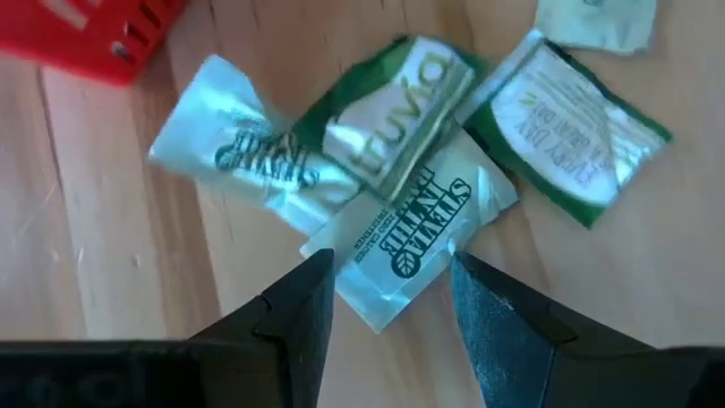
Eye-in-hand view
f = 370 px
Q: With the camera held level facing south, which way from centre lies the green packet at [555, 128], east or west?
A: west
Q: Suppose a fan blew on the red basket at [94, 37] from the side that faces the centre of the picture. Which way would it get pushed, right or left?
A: left
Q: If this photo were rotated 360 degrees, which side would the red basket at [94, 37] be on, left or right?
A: left
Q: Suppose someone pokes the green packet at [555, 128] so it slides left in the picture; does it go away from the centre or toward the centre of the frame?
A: toward the centre
